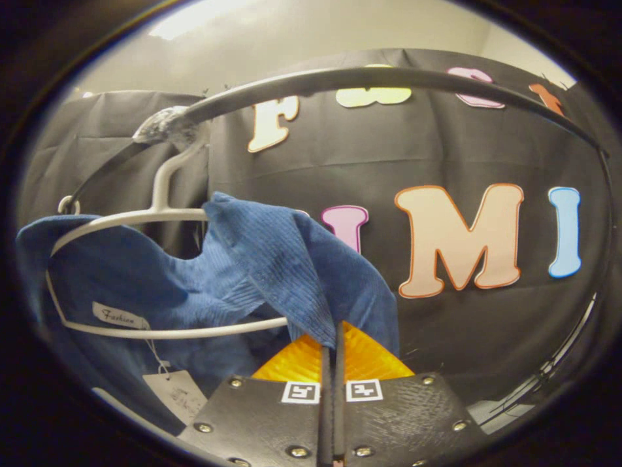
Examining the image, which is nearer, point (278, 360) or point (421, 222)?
point (278, 360)

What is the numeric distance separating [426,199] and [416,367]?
0.564 m

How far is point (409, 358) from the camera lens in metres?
0.465

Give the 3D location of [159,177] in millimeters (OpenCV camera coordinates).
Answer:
(-105, -43, 111)

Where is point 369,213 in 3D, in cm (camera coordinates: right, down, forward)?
(14.7, -5.8, 51.4)

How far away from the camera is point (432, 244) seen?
17.53 inches

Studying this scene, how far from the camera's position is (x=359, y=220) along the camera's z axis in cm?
52.3

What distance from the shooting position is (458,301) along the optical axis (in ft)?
1.372

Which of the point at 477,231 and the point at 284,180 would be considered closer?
the point at 477,231

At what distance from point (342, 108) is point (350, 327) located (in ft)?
2.184

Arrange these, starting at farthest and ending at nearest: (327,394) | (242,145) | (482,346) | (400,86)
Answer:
(242,145)
(482,346)
(400,86)
(327,394)

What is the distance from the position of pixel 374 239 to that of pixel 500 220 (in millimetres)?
346

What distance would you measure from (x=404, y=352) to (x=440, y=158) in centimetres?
62.1

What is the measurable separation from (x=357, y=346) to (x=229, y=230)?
0.380ft

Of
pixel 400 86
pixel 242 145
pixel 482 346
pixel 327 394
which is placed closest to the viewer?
pixel 327 394

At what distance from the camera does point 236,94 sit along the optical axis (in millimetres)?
99

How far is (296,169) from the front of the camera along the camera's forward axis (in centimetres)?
60.7

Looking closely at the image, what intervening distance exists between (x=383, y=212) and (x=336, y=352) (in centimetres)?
45.2

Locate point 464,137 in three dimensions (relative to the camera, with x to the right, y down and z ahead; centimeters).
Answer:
(39.6, -29.7, 38.7)

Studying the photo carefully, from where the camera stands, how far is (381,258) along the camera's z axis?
19.93 inches

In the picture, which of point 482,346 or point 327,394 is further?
point 482,346

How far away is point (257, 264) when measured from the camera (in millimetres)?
126

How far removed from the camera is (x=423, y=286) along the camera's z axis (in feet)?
1.512
